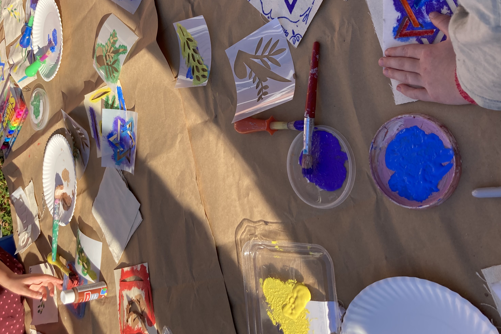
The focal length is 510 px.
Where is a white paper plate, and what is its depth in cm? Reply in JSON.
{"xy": [59, 165], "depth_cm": 132.7}
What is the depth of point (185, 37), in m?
0.99
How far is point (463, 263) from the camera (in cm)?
64.2
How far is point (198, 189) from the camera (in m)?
0.96
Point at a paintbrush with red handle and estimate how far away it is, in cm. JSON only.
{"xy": [311, 110], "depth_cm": 76.5}
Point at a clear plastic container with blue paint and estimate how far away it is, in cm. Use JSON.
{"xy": [325, 184], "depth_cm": 76.9}
